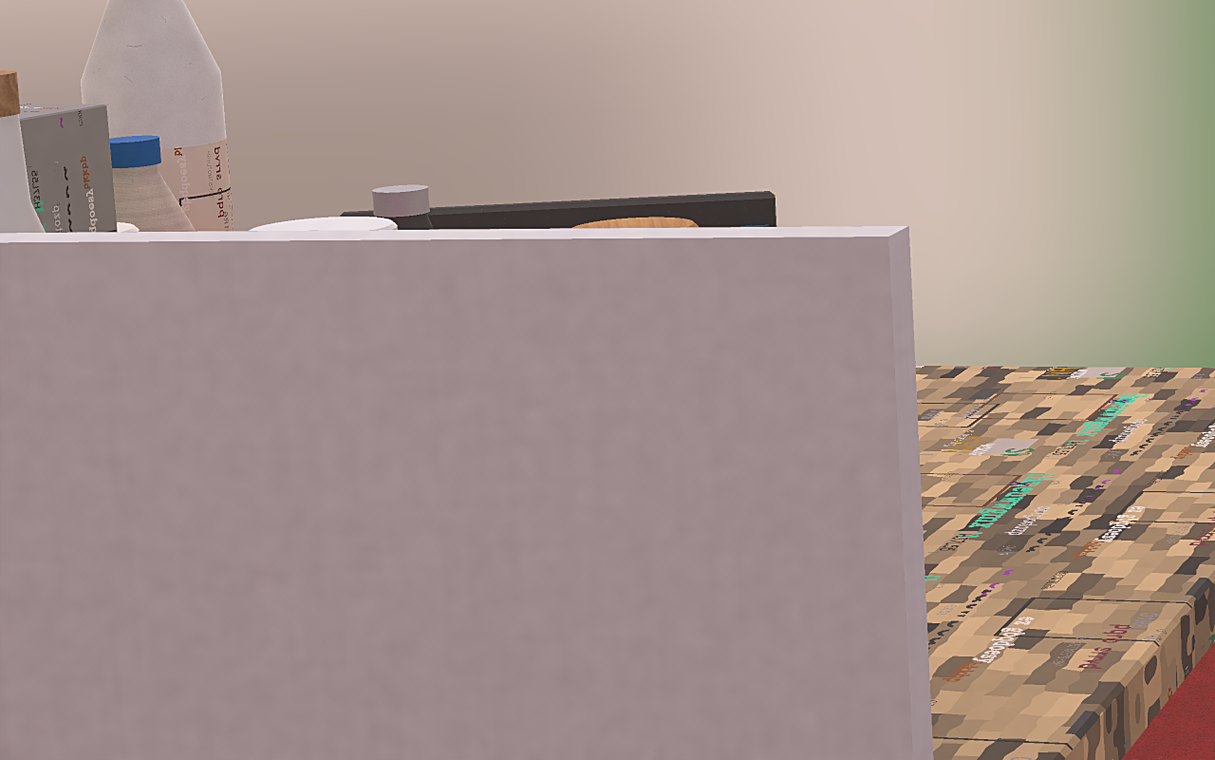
Operator: Tell me if the surface at column 198, row 148 is farther away than the surface at column 407, row 310. (Y/N)
Robot: Y
Operator: Tell me if the surface at column 822, row 715 is farther away than the surface at column 88, row 103. (Y/N)
Robot: N
Operator: Tell me if the surface at column 144, row 607 is farther away than the surface at column 149, row 102. (Y/N)
Robot: N
